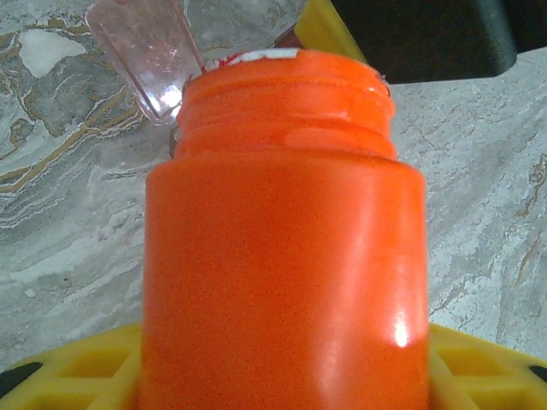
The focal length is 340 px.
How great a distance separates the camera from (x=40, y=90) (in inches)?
4.84

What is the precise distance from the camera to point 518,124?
206 mm

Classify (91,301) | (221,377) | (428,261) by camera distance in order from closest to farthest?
(221,377) < (91,301) < (428,261)

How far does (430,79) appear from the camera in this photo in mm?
99

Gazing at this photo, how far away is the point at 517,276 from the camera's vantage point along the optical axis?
0.181m

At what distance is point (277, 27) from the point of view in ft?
0.533

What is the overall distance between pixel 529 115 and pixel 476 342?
20.6 cm

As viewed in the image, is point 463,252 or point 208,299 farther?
point 463,252

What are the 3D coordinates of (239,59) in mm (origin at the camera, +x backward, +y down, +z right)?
(-56, -24, -6)

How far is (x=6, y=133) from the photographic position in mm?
117

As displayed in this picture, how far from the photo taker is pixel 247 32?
15.7 centimetres

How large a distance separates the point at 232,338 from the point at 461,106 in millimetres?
198

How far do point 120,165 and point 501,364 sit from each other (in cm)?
12.9

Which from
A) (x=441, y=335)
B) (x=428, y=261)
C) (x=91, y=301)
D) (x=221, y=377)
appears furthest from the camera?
(x=428, y=261)

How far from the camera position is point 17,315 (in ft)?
0.354

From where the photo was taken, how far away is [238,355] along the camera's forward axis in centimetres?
5.0

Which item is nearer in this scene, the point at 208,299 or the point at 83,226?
the point at 208,299

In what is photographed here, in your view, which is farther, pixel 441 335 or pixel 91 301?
pixel 91 301

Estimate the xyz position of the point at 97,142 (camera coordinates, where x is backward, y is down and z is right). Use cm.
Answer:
(-12.6, -2.4, -6.8)

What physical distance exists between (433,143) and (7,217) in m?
0.192

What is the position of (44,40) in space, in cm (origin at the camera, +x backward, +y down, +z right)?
(-12.7, -6.3, -8.9)

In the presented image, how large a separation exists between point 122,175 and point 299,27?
8.4cm
